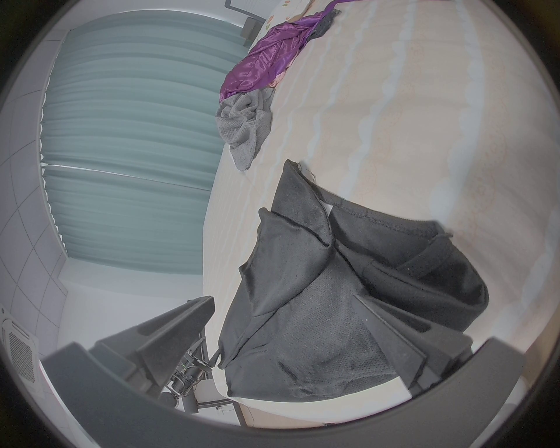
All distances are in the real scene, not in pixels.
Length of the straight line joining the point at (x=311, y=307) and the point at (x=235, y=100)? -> Roughly 444 mm.
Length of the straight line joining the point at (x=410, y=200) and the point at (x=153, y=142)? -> Roughly 1802 mm.
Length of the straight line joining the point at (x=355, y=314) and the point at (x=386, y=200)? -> Roughly 84 mm.
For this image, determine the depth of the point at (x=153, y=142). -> I'd estimate 1069 mm.
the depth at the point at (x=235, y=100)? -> It's roughly 302 mm from the lens.
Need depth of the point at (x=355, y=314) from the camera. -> Close to 91 mm.
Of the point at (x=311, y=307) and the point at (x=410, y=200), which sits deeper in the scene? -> That would be the point at (x=311, y=307).
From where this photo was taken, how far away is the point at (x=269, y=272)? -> Close to 198 mm.
